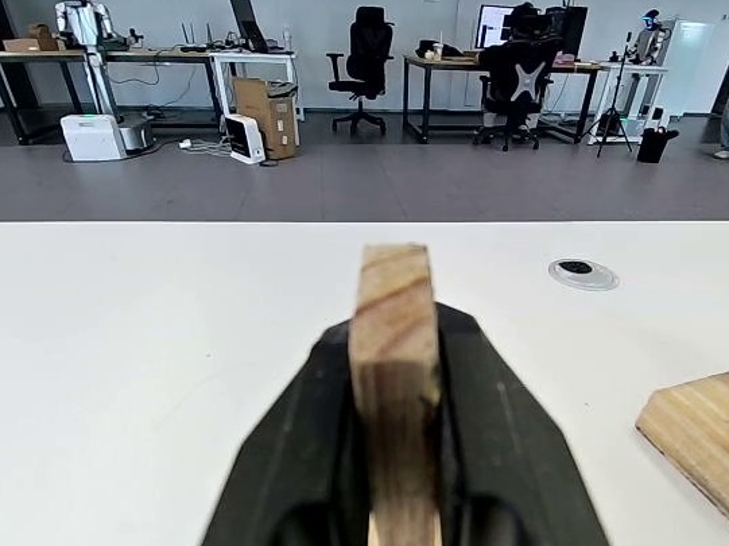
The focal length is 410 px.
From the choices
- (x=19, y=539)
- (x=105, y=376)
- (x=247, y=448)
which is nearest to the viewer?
(x=247, y=448)

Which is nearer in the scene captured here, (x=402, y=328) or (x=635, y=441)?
(x=402, y=328)

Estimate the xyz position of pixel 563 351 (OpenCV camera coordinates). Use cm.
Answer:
(12.7, 5.0, 25.4)

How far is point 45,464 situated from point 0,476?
0.019 metres

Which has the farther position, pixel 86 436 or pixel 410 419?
pixel 86 436

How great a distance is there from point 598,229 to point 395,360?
1.389 ft

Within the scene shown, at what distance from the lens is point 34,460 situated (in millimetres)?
194

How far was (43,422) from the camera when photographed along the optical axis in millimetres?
213

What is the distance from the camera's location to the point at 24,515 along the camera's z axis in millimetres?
171

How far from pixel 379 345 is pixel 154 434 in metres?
0.191

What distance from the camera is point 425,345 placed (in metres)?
0.061

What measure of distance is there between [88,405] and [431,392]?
23.3 centimetres

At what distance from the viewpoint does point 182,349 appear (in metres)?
0.258

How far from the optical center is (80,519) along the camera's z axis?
168 mm

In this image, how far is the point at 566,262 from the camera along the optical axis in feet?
1.156

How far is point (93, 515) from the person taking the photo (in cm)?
16.9

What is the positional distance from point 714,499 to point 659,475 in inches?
0.84

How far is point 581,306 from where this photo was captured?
296mm

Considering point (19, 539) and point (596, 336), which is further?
point (596, 336)

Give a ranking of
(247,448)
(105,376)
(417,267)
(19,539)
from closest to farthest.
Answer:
(247,448) → (417,267) → (19,539) → (105,376)

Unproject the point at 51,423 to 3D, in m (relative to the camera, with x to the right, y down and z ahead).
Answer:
(-0.162, 0.079, 0.212)

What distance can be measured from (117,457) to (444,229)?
1.053 ft

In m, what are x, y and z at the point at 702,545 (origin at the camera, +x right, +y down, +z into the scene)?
(0.134, 0.108, 0.147)
